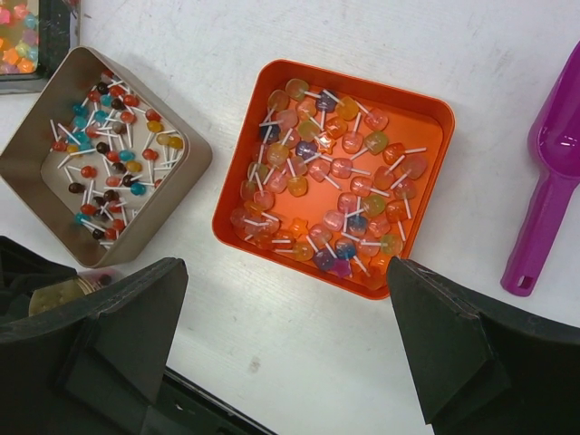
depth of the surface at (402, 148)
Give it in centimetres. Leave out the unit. 35.4
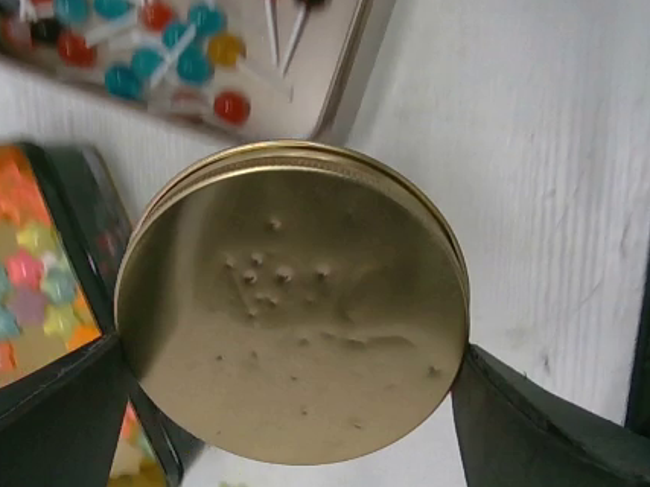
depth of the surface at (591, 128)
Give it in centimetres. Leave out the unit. 25.2
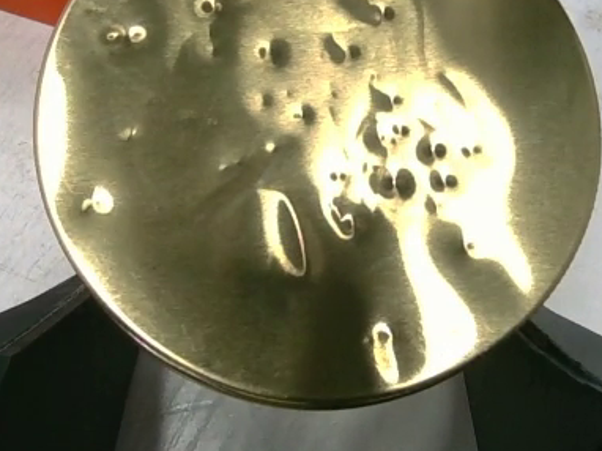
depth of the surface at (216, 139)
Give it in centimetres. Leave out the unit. 8.6
